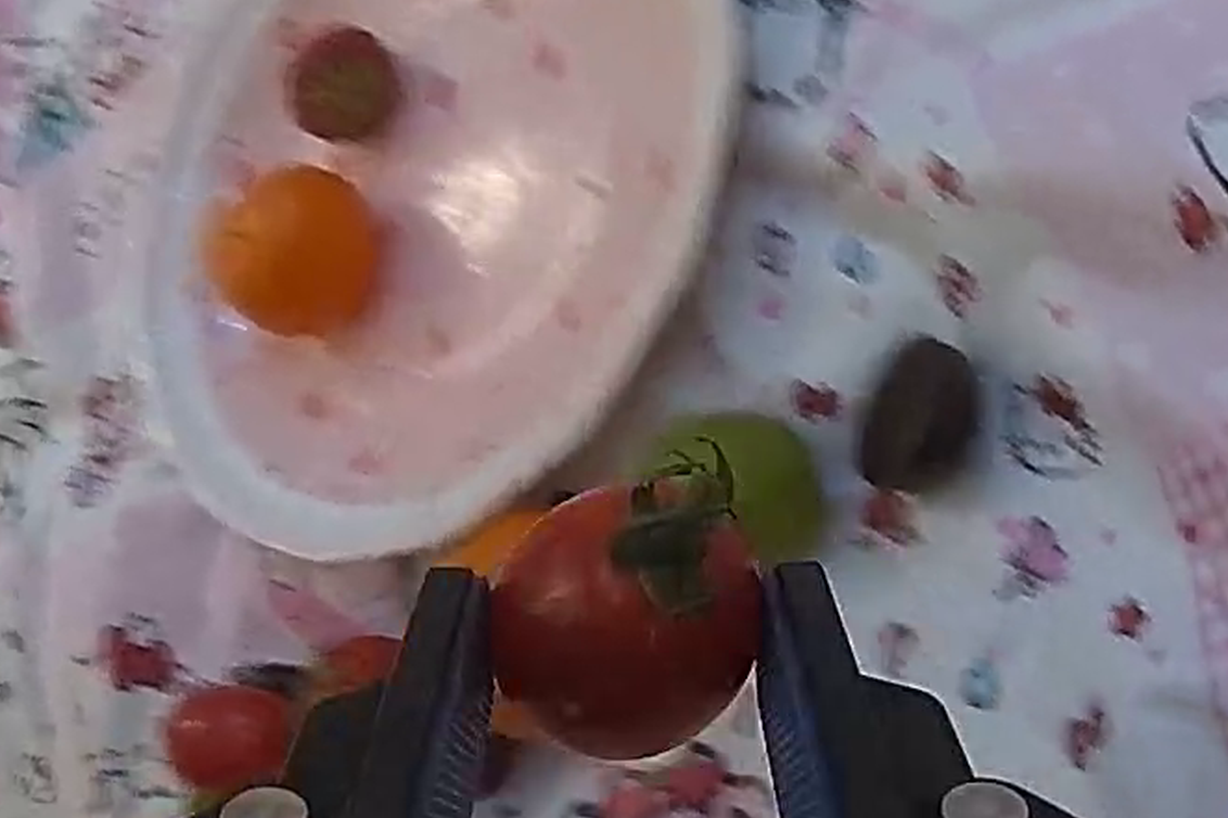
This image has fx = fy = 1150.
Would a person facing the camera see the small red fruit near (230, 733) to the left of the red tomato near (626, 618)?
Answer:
no
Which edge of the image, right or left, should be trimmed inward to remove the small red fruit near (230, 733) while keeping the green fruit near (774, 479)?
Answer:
left
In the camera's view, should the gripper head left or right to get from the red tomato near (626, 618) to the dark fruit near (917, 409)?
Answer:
right
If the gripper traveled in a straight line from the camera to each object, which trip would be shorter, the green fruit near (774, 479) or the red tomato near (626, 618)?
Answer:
the red tomato
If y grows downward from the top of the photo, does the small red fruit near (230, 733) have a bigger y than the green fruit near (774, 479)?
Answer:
yes
